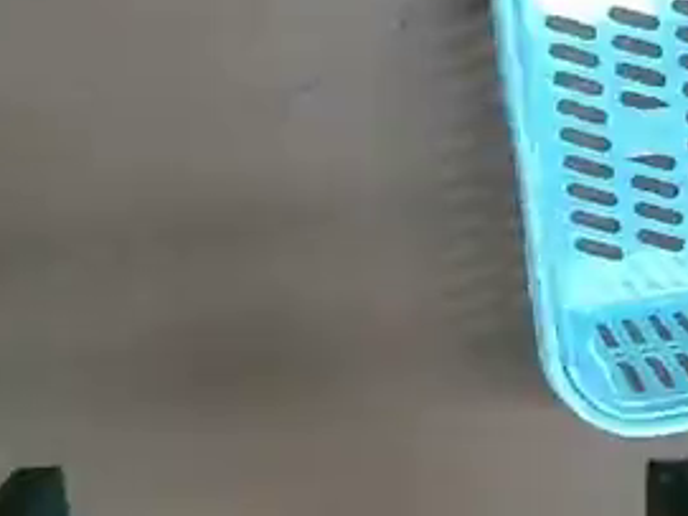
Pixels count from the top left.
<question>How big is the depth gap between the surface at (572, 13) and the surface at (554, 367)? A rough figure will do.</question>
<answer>roughly 90 mm</answer>
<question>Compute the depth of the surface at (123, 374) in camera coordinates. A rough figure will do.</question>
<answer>roughly 675 mm</answer>
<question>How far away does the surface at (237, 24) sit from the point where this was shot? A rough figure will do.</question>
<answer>roughly 623 mm</answer>
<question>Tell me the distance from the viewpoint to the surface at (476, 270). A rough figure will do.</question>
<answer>roughly 648 mm</answer>
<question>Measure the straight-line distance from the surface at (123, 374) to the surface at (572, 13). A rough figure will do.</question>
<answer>roughly 376 mm</answer>
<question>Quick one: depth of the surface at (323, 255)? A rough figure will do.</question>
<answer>roughly 651 mm</answer>
